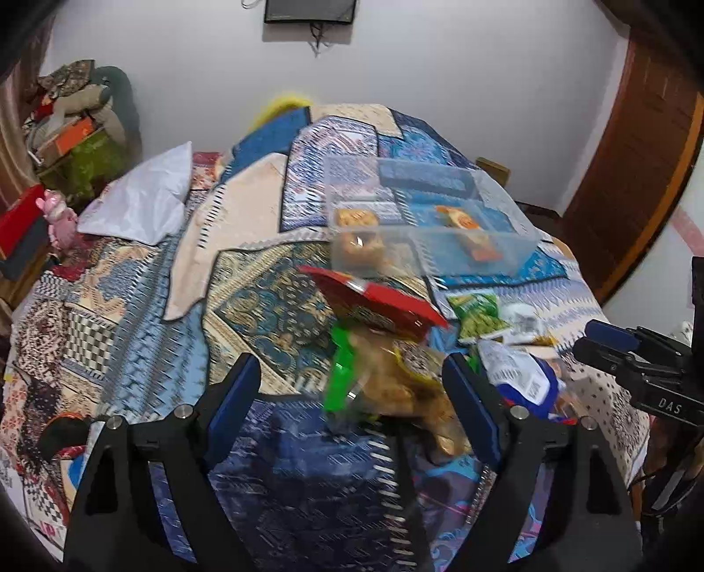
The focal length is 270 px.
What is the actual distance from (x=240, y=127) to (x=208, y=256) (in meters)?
1.225

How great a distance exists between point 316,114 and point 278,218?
329mm

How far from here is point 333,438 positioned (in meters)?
0.176

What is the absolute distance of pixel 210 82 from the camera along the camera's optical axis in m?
0.912

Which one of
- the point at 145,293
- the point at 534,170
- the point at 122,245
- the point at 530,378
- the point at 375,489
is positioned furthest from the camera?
the point at 534,170

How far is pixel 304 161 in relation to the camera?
440 millimetres

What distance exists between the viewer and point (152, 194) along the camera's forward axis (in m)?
0.587

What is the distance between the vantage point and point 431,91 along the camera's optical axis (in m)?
1.098

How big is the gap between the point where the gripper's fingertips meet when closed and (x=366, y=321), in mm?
36

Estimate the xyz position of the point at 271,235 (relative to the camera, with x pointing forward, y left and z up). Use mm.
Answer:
(332, 104, 63)

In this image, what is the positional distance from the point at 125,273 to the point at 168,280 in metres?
0.278

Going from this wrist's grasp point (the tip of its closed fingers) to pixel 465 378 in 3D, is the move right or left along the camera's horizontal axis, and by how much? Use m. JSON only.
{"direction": "right", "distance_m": 0.040}

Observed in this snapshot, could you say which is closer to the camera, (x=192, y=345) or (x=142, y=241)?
(x=192, y=345)

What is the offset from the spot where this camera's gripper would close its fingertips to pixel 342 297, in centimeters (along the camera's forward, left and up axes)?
(2.9, 0.6, 2.7)

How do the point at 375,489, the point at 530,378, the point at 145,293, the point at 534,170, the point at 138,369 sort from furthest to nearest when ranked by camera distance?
the point at 534,170, the point at 145,293, the point at 138,369, the point at 375,489, the point at 530,378

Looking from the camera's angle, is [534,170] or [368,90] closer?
[368,90]

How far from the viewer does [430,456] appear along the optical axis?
0.170 meters

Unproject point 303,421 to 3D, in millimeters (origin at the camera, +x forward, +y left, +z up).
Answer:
(183, 37, -104)

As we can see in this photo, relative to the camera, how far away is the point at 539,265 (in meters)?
0.339

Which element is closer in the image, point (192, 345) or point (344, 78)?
point (192, 345)

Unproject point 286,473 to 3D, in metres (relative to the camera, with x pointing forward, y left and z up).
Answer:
(0.152, 0.046, -0.133)

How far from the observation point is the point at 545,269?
0.335 m

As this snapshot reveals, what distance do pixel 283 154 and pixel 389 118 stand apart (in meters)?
0.301

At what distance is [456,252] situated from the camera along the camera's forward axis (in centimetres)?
27.5

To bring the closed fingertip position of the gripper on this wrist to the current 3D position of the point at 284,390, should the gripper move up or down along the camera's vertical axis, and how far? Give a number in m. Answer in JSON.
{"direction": "down", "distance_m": 0.051}

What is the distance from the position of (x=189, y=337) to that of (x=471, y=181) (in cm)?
43.9

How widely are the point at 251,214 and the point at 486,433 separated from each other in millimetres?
371
